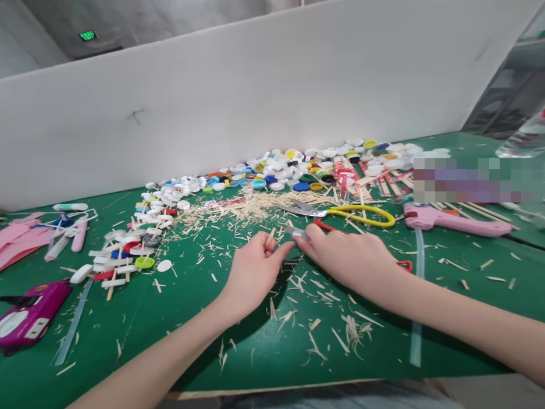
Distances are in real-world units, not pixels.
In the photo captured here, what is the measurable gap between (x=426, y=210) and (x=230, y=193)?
1.313ft

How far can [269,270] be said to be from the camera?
9.00 inches

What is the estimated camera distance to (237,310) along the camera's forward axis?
19.2cm

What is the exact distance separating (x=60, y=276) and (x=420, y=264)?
0.61 metres

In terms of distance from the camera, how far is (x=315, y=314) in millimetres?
232

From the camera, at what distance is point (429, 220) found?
324 millimetres

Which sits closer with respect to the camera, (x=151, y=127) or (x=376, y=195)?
(x=376, y=195)

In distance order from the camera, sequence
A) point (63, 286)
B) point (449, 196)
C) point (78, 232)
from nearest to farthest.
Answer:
point (63, 286), point (78, 232), point (449, 196)

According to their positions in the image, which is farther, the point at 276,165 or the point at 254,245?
the point at 276,165

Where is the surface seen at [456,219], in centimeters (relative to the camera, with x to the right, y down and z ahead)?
(27.7, 3.0, 32.4)

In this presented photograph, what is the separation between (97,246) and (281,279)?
429 millimetres

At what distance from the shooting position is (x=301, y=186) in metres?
0.47

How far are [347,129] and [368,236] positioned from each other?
521mm

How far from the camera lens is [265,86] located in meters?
0.55

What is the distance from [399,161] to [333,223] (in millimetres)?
298

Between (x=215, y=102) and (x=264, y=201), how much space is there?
1.412 ft

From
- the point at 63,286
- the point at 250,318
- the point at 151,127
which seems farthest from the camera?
the point at 151,127

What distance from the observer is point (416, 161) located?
0.71 meters

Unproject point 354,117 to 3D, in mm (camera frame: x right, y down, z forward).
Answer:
(244, -352, 600)

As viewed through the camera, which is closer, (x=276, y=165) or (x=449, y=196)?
(x=276, y=165)

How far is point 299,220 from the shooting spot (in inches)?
14.81

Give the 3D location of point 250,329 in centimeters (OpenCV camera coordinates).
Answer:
(-2.7, 20.1, 22.0)

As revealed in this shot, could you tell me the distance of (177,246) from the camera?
1.130ft
